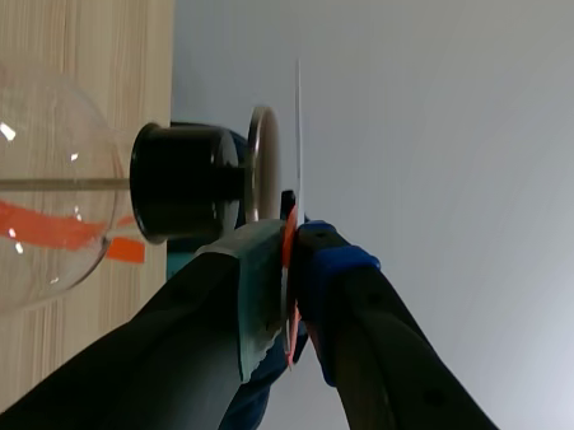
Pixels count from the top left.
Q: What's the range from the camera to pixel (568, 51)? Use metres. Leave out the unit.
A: 0.879
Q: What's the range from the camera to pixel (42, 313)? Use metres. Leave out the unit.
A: 0.307
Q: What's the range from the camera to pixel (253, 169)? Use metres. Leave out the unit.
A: 0.142
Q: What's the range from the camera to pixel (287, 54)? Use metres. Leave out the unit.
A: 0.937
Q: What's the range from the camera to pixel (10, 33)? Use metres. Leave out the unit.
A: 0.287
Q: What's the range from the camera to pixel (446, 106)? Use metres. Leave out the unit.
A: 0.963
